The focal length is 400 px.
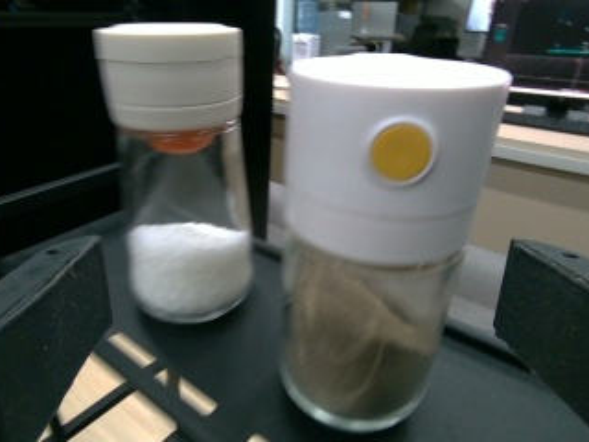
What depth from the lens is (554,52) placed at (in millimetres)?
3106

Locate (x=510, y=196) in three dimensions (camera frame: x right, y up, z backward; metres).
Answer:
(0.734, 0.085, -1.424)

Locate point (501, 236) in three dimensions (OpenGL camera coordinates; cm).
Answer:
(74.0, -5.6, -149.9)

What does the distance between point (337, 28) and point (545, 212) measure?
13.848ft

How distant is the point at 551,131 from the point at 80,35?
5.169ft

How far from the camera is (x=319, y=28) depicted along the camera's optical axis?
4699 millimetres

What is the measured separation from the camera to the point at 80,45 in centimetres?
110.0

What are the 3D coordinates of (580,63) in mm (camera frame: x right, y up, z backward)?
(2056, 1138, -3048)

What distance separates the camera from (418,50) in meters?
4.92

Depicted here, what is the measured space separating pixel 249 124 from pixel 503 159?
0.87 meters

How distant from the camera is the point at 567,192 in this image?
52.78 inches

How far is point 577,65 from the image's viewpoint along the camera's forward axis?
120.45 inches

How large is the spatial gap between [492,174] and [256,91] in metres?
0.87

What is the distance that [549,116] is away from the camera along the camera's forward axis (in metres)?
1.61

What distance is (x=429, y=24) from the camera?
4905mm

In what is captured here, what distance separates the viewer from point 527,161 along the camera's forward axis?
1.34 metres

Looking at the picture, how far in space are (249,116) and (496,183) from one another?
2.927ft
